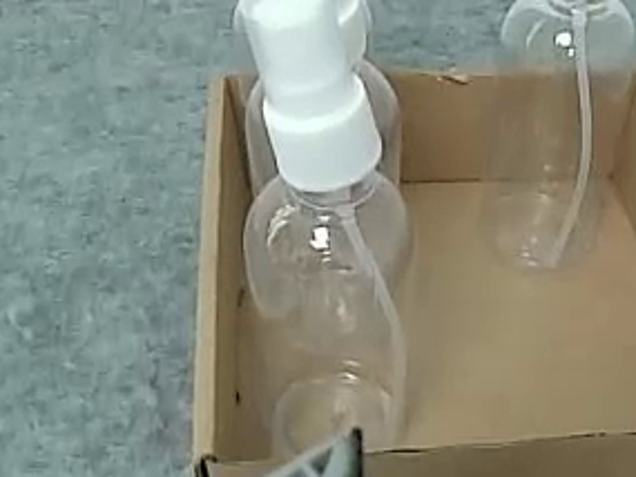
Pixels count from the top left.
For the point at (x=239, y=179) and the point at (x=344, y=212), which is farther from the camera? -> The point at (x=239, y=179)
How far does the camera sit from the point at (x=63, y=190)? -> 440 millimetres
Depth estimate for the point at (x=63, y=411), please. -> 357 millimetres
